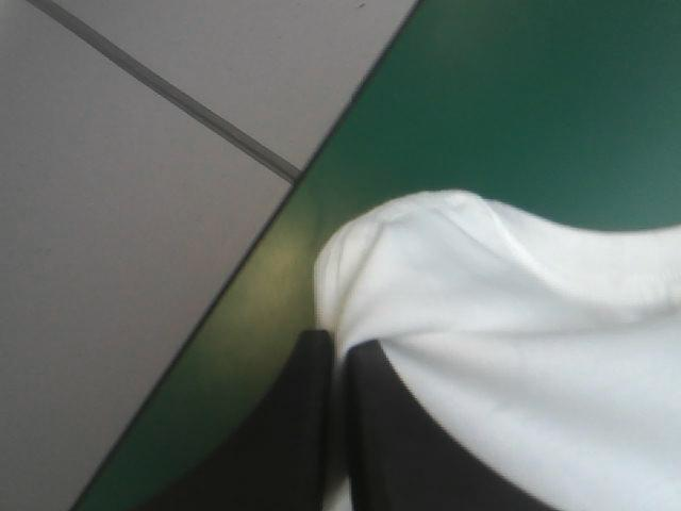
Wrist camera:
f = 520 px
The point at (258,144) appears at a camera distance of two hundred fifty-nine millimetres.
The point at (638,202) sits two hundred eight millimetres from the camera.
The point at (182,203) and the point at (555,211) sit about one hundred seventy-three millimetres from each other.
A straight line from the point at (217,464) to the point at (393,86) would be two hundred four millimetres long.
